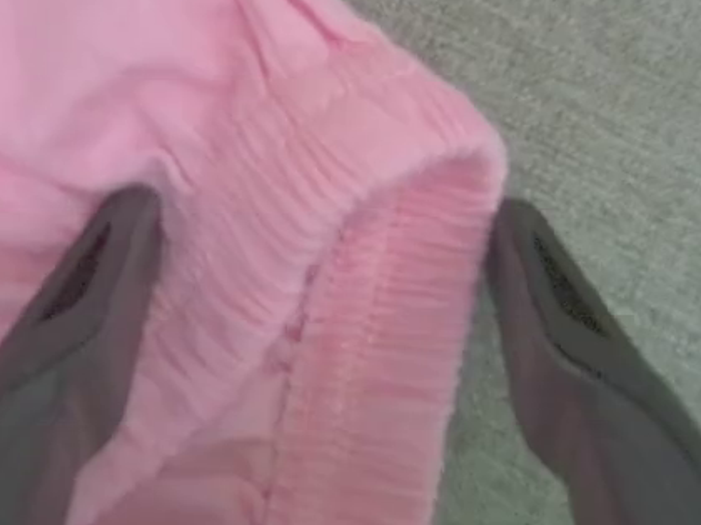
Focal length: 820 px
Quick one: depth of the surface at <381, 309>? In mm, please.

98

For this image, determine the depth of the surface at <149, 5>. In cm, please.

9.2

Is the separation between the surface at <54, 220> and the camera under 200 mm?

yes

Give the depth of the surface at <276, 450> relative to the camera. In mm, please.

100

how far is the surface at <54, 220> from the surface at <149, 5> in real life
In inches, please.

1.1

